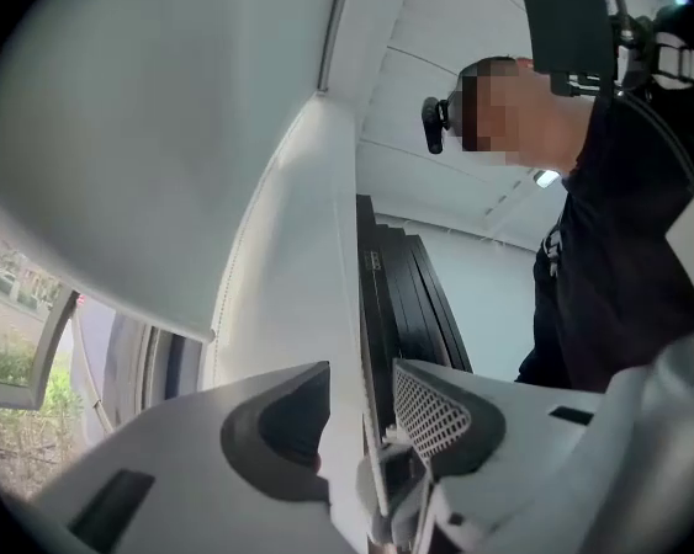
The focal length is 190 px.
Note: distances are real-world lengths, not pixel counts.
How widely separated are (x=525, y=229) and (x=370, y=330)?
3.049 metres

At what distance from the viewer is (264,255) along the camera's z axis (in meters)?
0.327

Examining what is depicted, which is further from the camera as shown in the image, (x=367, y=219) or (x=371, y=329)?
(x=367, y=219)

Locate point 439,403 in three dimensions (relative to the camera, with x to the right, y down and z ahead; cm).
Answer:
(4.0, 5.7, 6.8)

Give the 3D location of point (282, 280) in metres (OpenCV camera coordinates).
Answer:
(-0.110, 0.005, 0.313)

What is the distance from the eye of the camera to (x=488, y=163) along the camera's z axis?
4.328 feet

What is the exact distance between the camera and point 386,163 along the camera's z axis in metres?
1.457

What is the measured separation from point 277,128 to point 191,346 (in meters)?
0.590

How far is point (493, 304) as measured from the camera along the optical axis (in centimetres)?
170.6

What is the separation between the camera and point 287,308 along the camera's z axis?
0.295 meters

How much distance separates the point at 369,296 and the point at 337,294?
0.102m

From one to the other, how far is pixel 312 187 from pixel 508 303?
2459 mm

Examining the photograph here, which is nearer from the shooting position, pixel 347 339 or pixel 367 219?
pixel 347 339

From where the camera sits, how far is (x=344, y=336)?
0.291 m

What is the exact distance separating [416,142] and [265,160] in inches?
55.30

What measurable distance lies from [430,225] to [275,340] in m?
2.188

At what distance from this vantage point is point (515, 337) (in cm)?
156.2

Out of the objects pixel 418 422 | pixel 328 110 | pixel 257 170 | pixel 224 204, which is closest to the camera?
pixel 418 422

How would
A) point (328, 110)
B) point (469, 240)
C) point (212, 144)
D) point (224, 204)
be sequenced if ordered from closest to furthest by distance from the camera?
point (212, 144)
point (224, 204)
point (328, 110)
point (469, 240)

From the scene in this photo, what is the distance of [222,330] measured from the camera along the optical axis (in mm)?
257

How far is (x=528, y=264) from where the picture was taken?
7.123ft

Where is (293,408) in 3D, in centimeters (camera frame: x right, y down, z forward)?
(-2.5, 6.1, 7.6)

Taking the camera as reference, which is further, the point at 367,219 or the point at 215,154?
the point at 367,219
